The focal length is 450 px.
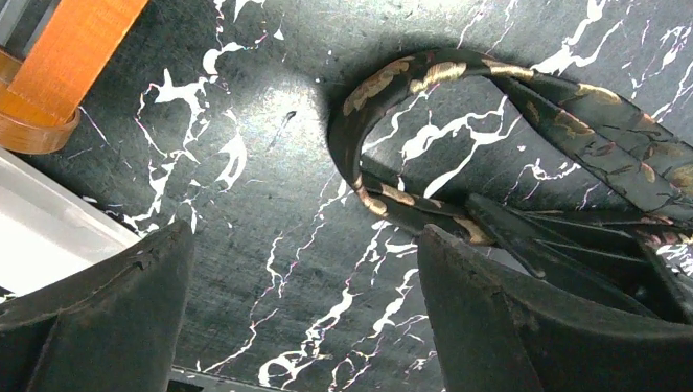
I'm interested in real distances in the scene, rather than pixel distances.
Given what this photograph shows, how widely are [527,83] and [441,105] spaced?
3.7 centimetres

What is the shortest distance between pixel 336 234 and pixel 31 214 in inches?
5.39

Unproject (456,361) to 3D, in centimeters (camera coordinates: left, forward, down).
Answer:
(-2.7, 11.5, 4.1)

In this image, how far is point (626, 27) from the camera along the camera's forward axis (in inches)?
8.46

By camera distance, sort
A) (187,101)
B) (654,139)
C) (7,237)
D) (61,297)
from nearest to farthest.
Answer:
1. (61,297)
2. (7,237)
3. (187,101)
4. (654,139)

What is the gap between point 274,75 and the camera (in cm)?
18.2

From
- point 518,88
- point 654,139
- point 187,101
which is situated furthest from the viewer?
point 654,139

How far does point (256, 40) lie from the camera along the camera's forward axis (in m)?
0.173

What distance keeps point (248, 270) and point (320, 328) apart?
6.7 centimetres

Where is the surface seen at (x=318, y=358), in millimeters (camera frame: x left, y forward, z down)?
(18, 289, 103)

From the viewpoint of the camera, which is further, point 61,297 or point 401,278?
point 401,278

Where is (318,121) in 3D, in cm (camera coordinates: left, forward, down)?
(1.3, 19.9, -3.3)

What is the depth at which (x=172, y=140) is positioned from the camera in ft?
0.609

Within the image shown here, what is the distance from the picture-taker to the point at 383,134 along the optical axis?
21.2cm

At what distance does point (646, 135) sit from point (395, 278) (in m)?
0.149

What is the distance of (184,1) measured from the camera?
6.22 inches

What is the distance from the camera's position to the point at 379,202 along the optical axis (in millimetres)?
199

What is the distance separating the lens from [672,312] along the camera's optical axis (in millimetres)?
188

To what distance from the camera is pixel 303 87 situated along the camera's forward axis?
0.189m

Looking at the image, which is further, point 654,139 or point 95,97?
point 654,139

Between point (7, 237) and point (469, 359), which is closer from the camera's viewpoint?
point (469, 359)

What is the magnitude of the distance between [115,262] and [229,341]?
17.3 cm

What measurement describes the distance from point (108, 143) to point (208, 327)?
121mm
